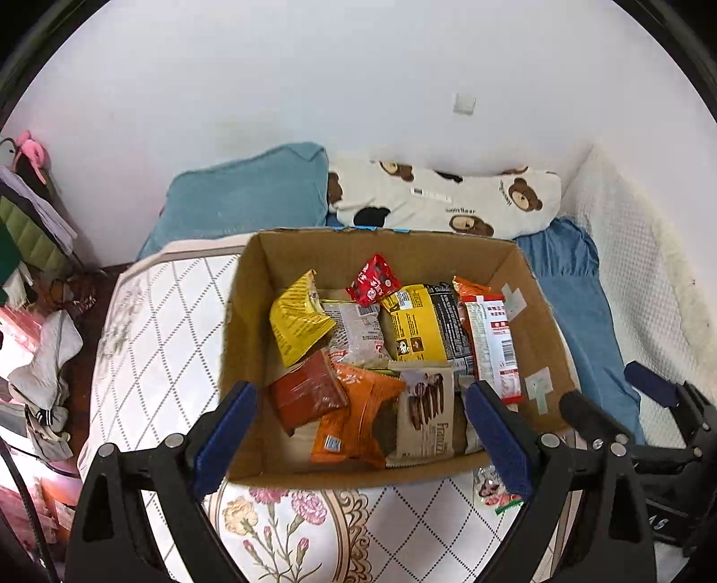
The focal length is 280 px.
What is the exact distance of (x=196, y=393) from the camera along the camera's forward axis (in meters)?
0.278

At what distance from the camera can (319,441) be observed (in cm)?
25.0

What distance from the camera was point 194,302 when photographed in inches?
13.31

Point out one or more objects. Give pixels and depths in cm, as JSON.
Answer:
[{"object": "small red pack", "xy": [374, 280], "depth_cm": 32.3}, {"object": "open cardboard box", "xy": [251, 287], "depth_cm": 27.7}, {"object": "orange pack", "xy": [359, 413], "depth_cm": 24.0}, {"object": "blue pillow", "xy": [247, 193], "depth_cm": 90.9}, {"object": "bear-print pillow", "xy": [448, 202], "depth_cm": 95.9}, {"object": "yellow bag", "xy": [298, 323], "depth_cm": 27.6}]

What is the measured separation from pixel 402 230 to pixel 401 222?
65.7 centimetres

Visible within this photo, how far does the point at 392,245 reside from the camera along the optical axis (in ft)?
1.024

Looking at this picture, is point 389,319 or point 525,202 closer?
point 389,319

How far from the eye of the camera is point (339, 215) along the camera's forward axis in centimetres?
91.6

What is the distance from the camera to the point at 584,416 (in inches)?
3.69

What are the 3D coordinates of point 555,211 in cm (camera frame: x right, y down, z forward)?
(84.3, -39.9, 93.7)

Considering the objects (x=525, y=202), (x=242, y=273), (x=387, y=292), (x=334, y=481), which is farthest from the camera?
(x=525, y=202)

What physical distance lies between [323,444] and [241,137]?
1.098m

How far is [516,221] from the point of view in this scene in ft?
2.994

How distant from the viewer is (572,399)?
10.6cm

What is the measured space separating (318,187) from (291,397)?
0.837m

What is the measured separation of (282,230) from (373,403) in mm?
200

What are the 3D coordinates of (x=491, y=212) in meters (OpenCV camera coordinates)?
(0.486, -0.342, 0.921)

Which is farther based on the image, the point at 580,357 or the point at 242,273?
the point at 580,357
